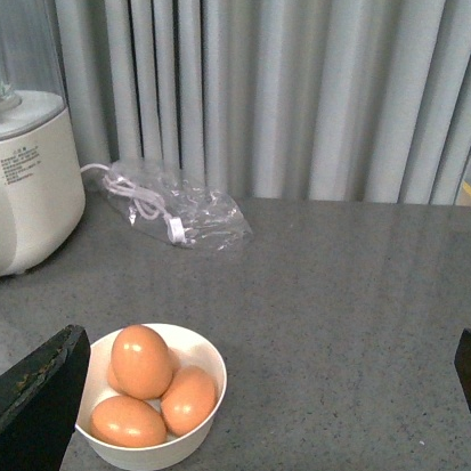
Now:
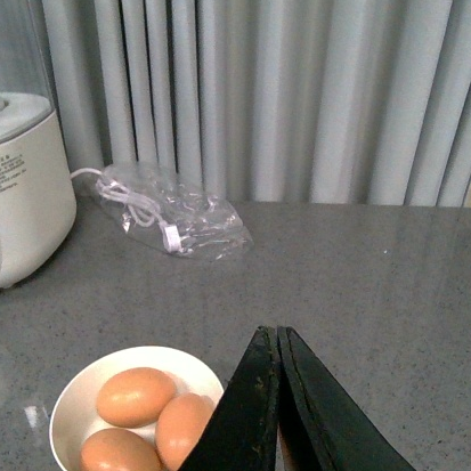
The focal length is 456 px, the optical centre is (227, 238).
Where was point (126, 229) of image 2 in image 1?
[131, 222]
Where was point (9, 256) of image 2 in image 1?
[23, 242]
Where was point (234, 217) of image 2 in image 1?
[235, 210]
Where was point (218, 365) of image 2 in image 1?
[219, 344]
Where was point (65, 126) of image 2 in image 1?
[75, 123]
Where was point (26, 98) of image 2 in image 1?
[41, 96]
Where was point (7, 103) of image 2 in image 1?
[22, 100]
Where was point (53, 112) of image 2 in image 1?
[65, 109]
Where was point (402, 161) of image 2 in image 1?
[396, 160]
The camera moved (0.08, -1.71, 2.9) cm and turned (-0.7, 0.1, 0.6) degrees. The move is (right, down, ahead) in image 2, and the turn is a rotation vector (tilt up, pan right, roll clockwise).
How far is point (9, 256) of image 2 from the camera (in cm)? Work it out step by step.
Match in image 1: (23, 242)
Lens distortion: small
With the camera's turn undone = (23, 242) rotated by (0.7, -0.1, -0.6) degrees = (22, 239)
Parallax in y = 239 − 256 = -17 px
Pixels from centre = 239 − 238 = 1 px
Depth = (focal length × move down − pixels from centre × move ahead) ÷ parallax = (456 × (-1.71) − 1 × 2.9) ÷ (-17) = (-779.76 − 2.9) ÷ (-17) = -782.66 ÷ (-17) = 46.0 cm
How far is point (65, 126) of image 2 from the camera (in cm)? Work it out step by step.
Match in image 1: (75, 123)
Lens distortion: small
With the camera's turn undone = (75, 123) rotated by (0.7, -0.1, -0.6) degrees = (72, 119)
Parallax in x = 72 − 65 = 7 px, too small to triangulate
Depth by eye ≈ 68.3 cm
